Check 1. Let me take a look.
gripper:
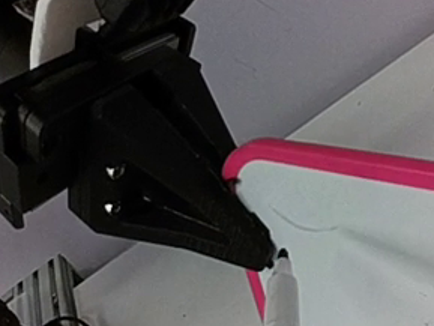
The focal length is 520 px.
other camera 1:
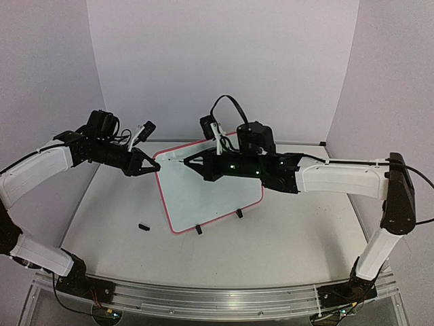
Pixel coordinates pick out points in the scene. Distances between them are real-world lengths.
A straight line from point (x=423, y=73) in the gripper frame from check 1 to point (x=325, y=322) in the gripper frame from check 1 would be 49.9 cm long.
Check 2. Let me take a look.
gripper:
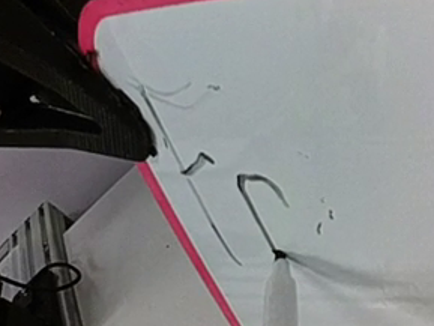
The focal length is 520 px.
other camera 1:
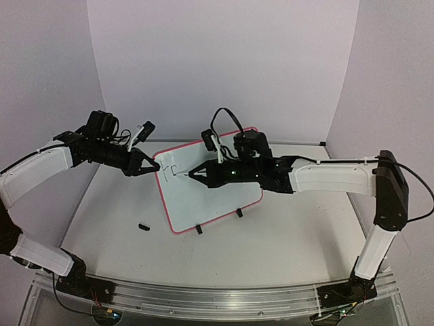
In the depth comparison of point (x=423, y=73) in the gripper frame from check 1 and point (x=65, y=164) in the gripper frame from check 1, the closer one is point (x=65, y=164) in the gripper frame from check 1.
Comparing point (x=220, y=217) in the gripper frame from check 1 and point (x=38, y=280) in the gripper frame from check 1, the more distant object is point (x=38, y=280) in the gripper frame from check 1.
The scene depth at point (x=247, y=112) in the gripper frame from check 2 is 11.5 cm.
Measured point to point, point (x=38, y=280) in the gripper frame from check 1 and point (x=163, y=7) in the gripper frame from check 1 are 57.0 cm apart.
